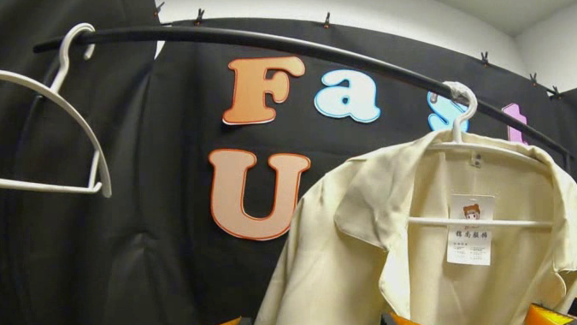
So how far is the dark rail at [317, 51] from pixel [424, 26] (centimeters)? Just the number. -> 150.7
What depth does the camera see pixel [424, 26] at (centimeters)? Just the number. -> 128.9
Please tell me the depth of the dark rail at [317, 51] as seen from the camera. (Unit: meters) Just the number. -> 0.255
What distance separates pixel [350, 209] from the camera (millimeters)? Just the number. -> 291
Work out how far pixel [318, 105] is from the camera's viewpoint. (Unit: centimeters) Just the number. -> 91.9
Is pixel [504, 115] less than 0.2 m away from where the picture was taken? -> No
